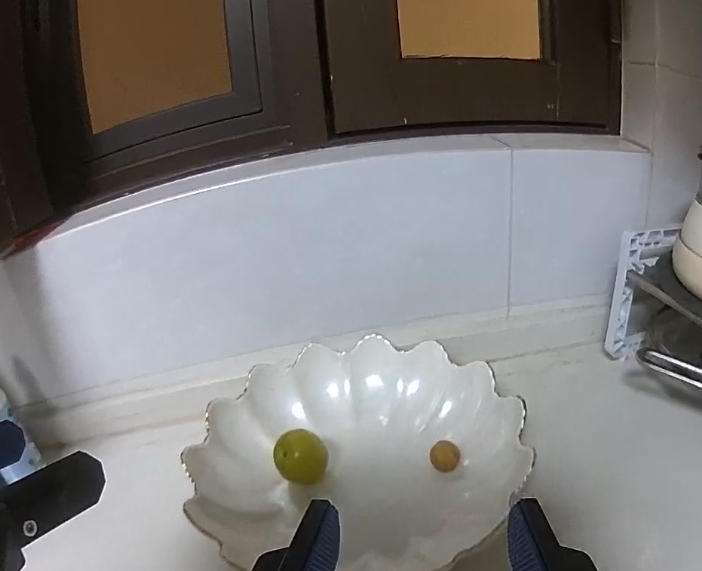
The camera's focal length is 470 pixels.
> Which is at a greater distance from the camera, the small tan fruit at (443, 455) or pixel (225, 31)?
pixel (225, 31)
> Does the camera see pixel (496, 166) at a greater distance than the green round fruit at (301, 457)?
yes
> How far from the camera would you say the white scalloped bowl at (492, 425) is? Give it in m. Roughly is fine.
0.37 metres
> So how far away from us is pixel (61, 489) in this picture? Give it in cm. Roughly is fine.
12 centimetres
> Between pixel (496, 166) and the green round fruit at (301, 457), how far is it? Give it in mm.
337 millimetres
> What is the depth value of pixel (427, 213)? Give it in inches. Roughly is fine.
18 inches
